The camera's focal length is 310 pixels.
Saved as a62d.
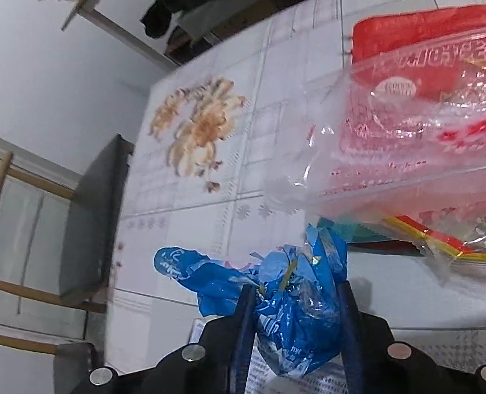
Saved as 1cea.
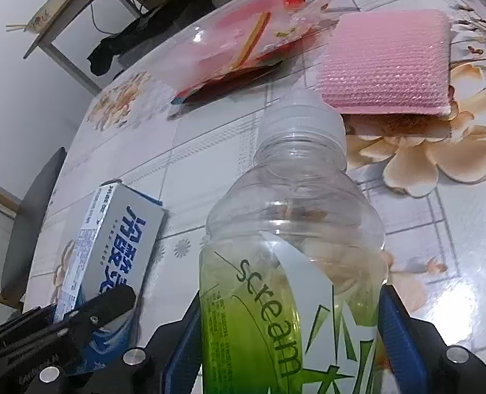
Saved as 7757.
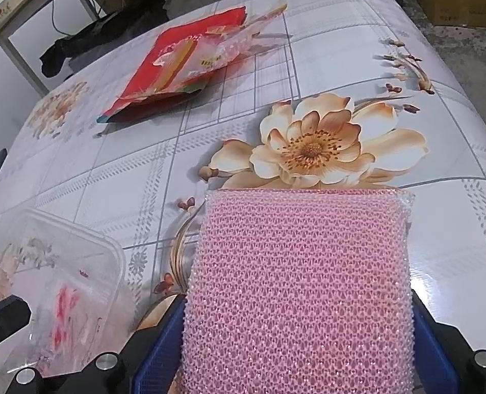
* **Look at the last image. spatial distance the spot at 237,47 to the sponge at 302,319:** 26.5 centimetres
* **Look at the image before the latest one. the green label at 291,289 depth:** 8.4 centimetres
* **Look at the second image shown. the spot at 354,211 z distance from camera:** 10.3 centimetres
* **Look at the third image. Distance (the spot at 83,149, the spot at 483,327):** 37.2 centimetres
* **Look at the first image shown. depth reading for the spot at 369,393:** 5.9 centimetres
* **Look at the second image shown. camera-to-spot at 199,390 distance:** 15.0 centimetres
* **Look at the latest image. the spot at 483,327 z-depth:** 9.2 centimetres
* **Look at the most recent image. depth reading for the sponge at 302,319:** 9.2 centimetres
